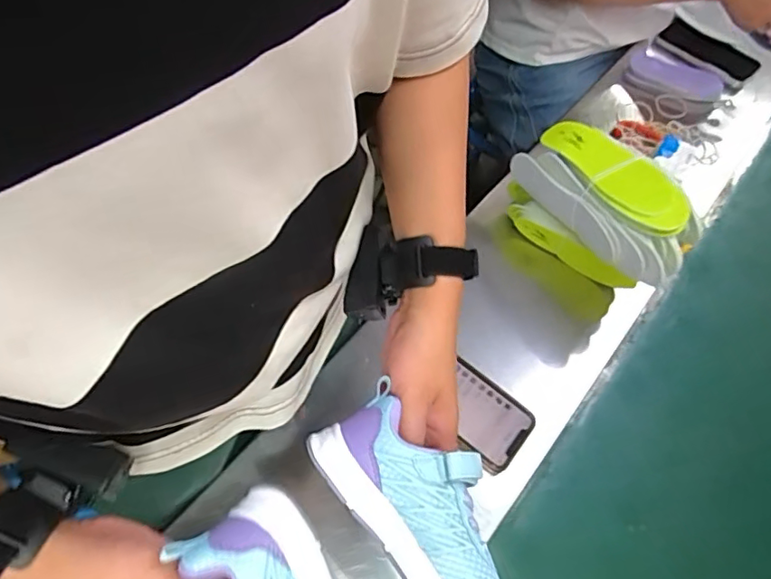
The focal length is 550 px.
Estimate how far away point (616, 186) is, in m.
0.57
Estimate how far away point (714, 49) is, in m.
0.90
